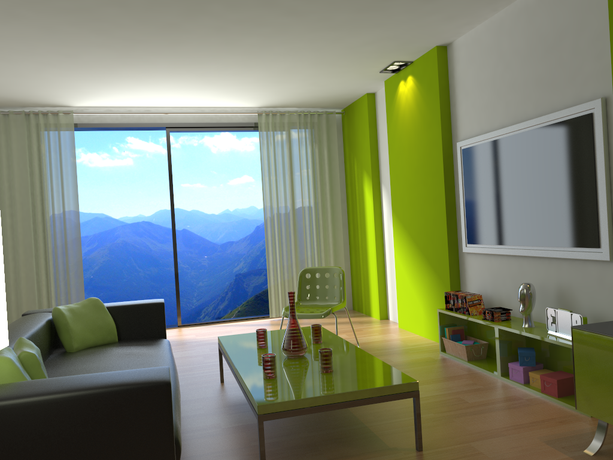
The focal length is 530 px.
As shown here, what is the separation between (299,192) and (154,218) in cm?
657

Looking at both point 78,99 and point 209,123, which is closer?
point 78,99

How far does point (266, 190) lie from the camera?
661 centimetres

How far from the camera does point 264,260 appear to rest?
502 inches

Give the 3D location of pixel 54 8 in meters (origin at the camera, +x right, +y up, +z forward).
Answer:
(-1.62, 1.43, 3.41)

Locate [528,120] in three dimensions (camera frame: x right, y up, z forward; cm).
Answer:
(154, 76, 368)

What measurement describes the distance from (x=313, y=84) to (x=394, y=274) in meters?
2.25

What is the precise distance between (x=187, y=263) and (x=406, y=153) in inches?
328

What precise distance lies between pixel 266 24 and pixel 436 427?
294 centimetres

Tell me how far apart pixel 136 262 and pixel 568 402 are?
10551mm

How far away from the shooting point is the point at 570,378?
10.6 feet

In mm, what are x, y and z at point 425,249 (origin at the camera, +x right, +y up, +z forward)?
(1124, -183, 4997)

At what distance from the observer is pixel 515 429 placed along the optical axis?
2.82 meters

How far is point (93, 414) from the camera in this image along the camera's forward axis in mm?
1822

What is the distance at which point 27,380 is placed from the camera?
2064mm

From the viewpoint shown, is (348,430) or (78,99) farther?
(78,99)

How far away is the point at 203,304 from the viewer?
12.6 meters

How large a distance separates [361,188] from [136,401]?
4915 millimetres

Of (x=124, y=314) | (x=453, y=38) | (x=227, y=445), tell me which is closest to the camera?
(x=227, y=445)

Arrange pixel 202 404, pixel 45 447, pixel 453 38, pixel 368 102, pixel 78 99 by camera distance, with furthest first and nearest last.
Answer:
pixel 368 102 > pixel 78 99 > pixel 453 38 > pixel 202 404 > pixel 45 447

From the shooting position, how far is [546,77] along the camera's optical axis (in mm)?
3492

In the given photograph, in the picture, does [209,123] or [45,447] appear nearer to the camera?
[45,447]

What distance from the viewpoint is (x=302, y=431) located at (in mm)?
2964
